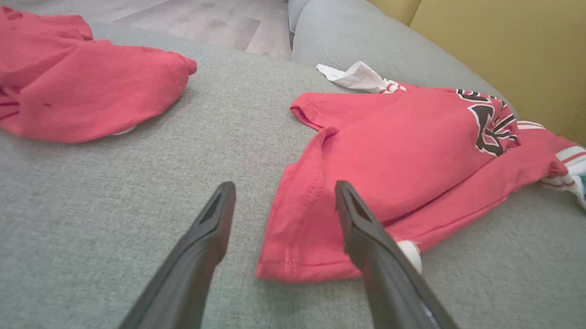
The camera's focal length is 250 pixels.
Of the spot at pixel [341, 125] and the spot at pixel [515, 28], which lies nearer to the camera? Answer in a sentence.
=> The closer one is the spot at pixel [341, 125].
farther from camera: the spot at pixel [296, 122] than the spot at pixel [523, 113]? Answer yes or no.
=> No.
ok so the spot at pixel [83, 188] and the spot at pixel [440, 198], which one is further away from the camera in this shot
Answer in a sentence.
=> The spot at pixel [440, 198] is the farther one.
Estimate the distance from the camera to the spot at pixel [408, 141]. Tell me briefly.
=> Maybe 18.7 cm.
I'd like to know the distance between the spot at pixel [341, 125] and the spot at pixel [408, 141]. Answer in a sentence.
=> It's about 5.9 cm.
